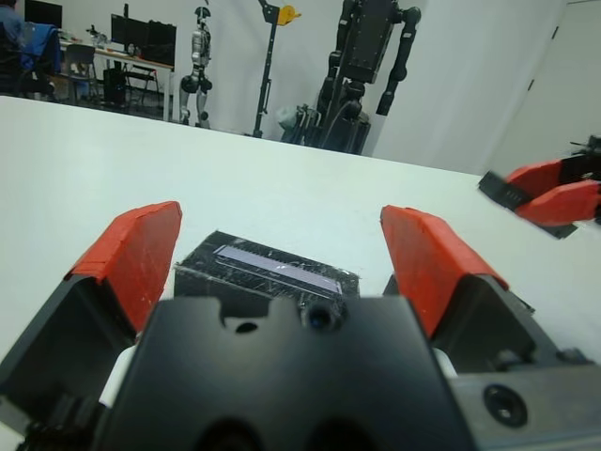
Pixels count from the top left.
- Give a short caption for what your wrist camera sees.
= Gripper over a white table
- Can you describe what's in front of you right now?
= Two red-tipped gripper fingers frame a black object with a pale purple strip on a white table, with another red-tipped gripper to the right and robots and desks in the background.
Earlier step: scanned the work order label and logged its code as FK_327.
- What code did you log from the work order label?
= The code I logged from the work order label was FK_327.
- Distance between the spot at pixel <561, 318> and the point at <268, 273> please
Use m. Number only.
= 0.271
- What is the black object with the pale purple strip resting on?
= The white table
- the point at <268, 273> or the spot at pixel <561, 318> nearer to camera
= point at <268, 273>
